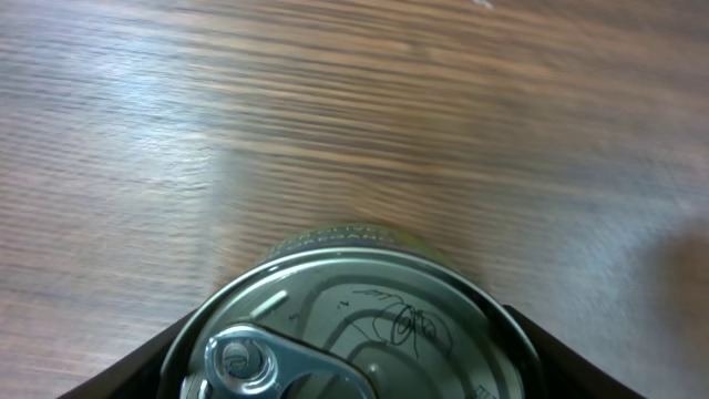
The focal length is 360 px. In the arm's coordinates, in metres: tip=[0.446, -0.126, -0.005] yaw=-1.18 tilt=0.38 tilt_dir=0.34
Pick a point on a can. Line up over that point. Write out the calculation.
Can: at (352, 319)
Going straight down, the gripper lands at: (351, 327)
Error right in the picture ≈ 0.000 m
Error up in the picture ≈ 0.009 m
Picture right, in the arm's axes = (cos(yaw), sin(yaw)) = (cos(-1.18), sin(-1.18)) = (0.381, -0.925)
Picture up, in the arm's axes = (-sin(yaw), cos(yaw)) = (0.925, 0.381)
Move = error right × picture right + error up × picture up = 0.000 × (0.381, -0.925) + 0.009 × (0.925, 0.381) = (0.008, 0.003) m
Goal = tip + move = (0.446, -0.126) + (0.008, 0.003) = (0.454, -0.123) m
Length of the move = √(0.008² + 0.003²) = 0.009 m
Already lined up (within 0.02 m)? 0.009 < 0.02, so yes
